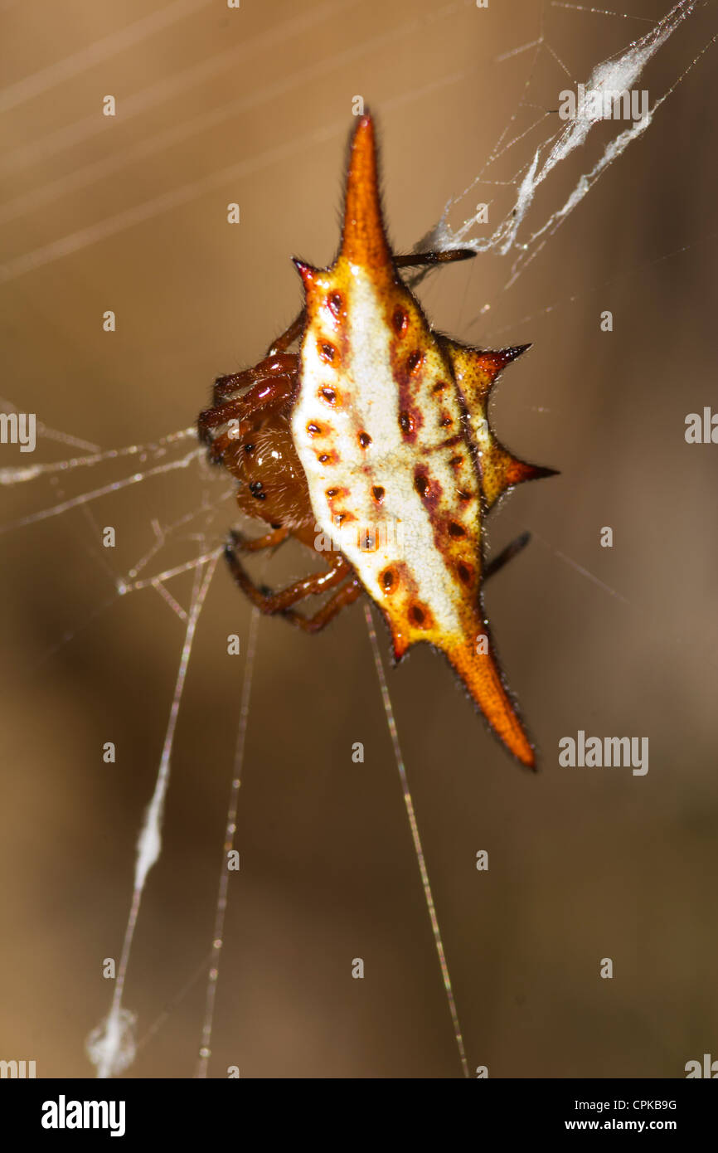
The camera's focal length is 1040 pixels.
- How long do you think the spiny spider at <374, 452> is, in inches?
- approx. 0.6 inches
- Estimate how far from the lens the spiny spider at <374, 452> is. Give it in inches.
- approx. 0.9 inches
